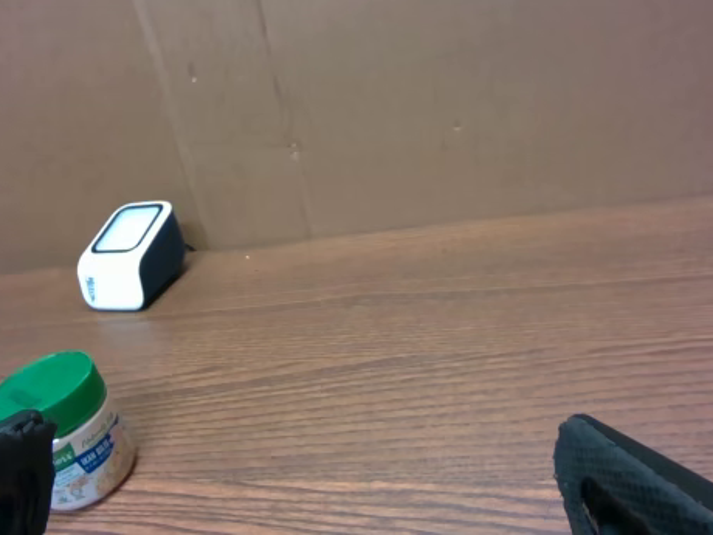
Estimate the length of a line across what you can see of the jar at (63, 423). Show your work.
True span ~ 10.0 cm
Edge pixels: (26, 366), (109, 492)
Apparent span = sqrt((109 - 26)**2 + (492 - 366)**2) = 151 px
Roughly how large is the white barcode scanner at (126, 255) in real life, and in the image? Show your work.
True span ~ 11.6 cm
Edge pixels: (81, 255), (183, 255)
Apparent span = 183 - 81 = 102 px
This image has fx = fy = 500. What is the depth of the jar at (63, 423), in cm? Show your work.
Depth = focal length * true span / apparent span = 500 * 10.0 / 151 = 33.1 cm
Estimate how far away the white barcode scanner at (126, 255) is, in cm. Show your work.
Depth = focal length * true span / apparent span = 500 * 11.6 / 102 = 56.9 cm
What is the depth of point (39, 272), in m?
0.752
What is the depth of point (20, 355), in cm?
53.2
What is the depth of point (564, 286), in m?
0.447
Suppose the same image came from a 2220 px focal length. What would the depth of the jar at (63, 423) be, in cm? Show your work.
Depth = focal length * true span / apparent span = 2220 * 10.0 / 151 = 147.0 cm
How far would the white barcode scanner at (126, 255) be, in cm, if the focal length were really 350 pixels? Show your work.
Depth = focal length * true span / apparent span = 350 * 11.6 / 102 = 39.8 cm
